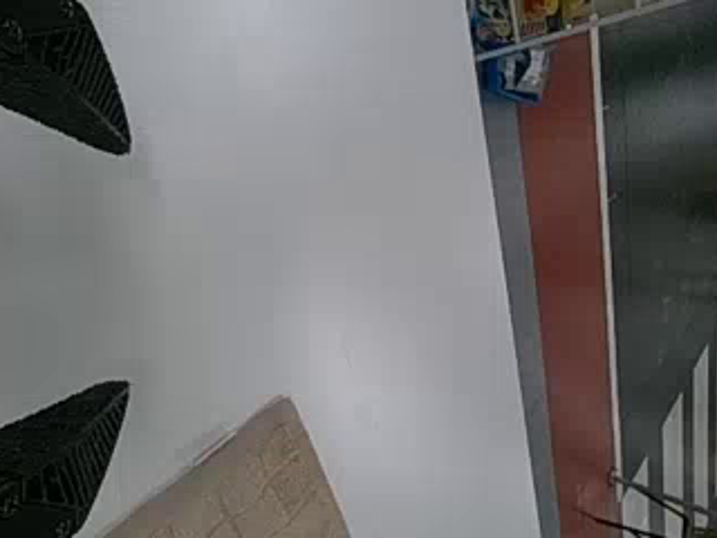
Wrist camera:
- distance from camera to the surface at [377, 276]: 0.34 m.
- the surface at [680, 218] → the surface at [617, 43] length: 1.84 m.
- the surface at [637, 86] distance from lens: 3.14 m.
